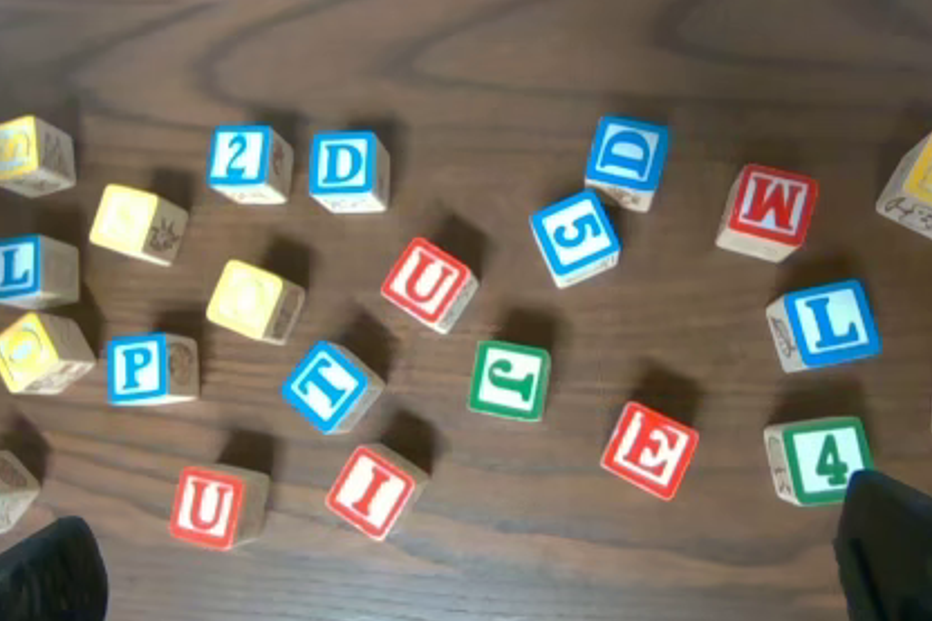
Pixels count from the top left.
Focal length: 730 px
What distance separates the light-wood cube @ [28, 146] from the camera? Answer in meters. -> About 0.370 m.
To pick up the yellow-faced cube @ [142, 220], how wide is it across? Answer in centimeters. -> About 3.9 cm.
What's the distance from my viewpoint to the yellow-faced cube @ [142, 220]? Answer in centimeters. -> About 35.0 cm.
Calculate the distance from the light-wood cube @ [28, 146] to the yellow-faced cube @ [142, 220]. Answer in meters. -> About 0.081 m.
